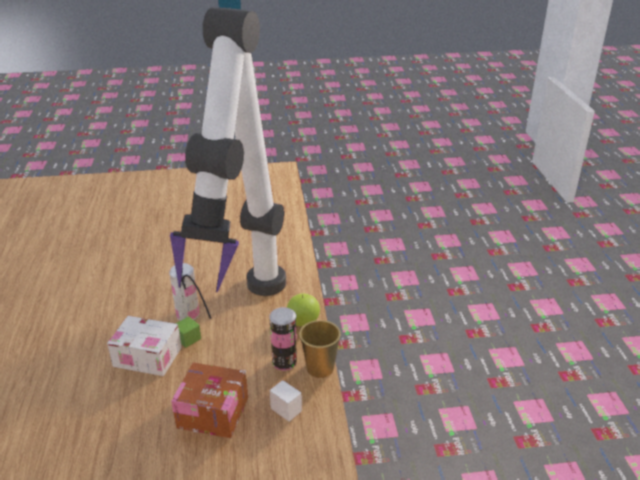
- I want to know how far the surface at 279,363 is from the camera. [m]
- 1.4 metres
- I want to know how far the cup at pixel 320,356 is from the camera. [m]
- 1.3 metres
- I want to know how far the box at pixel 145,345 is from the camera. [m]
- 1.4 metres
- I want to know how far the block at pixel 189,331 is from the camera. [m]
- 1.4 metres
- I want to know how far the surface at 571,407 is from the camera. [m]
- 2.5 metres
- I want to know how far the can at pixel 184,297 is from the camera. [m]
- 1.5 metres
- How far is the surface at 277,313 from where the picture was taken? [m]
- 1.4 metres
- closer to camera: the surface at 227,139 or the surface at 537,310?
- the surface at 227,139
